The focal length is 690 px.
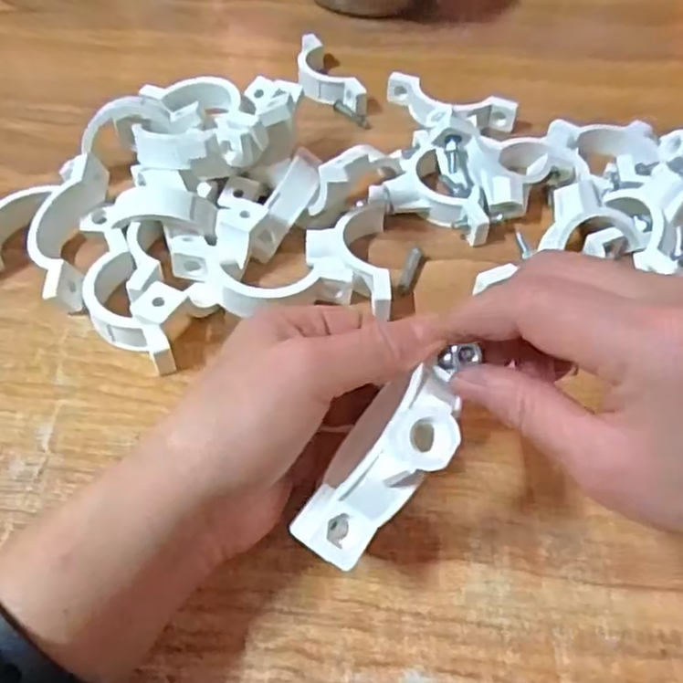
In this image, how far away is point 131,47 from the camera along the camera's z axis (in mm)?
536

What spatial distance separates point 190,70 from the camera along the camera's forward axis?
0.51 meters

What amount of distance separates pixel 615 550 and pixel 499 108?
29.8cm

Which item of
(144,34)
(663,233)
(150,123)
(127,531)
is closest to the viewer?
(127,531)

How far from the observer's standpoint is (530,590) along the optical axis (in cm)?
25.4

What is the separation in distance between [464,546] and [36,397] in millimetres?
196

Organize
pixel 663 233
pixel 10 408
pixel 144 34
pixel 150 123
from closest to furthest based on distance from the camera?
pixel 10 408 → pixel 663 233 → pixel 150 123 → pixel 144 34

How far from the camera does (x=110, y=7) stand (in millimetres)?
593

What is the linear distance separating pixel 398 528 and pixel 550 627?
6.4 cm

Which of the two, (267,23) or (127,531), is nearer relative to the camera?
(127,531)

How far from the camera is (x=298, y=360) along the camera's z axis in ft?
0.70

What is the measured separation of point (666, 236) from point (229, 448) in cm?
24.6

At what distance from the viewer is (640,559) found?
26.4cm

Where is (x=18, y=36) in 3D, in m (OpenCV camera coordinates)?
(-0.259, -0.245, 0.550)

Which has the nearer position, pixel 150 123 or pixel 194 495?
pixel 194 495

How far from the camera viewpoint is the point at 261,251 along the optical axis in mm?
362

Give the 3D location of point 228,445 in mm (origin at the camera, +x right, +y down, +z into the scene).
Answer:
(-34, 31, 204)

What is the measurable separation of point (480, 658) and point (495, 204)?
23.6cm

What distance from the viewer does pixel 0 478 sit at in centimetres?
28.0

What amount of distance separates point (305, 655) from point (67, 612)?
0.290 feet

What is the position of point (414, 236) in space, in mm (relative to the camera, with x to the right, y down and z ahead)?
(41, -59, 386)

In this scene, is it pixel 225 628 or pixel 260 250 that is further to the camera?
pixel 260 250

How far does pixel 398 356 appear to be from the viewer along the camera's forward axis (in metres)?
0.23
